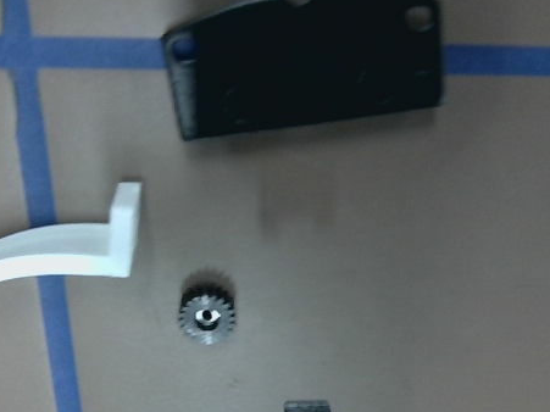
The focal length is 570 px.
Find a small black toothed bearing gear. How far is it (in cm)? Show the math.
Pixel: (207, 316)
Edge pixels: (178, 314), (234, 314)
Size in pixels = 234 − 178 = 56 px
Physical size ≈ 2.0 cm
Depth = focal length × physical size / size in pixels = 570 × 2.0 / 56 = 20.4 cm
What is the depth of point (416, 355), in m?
0.22
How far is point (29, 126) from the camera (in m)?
0.18
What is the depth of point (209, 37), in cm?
16.5
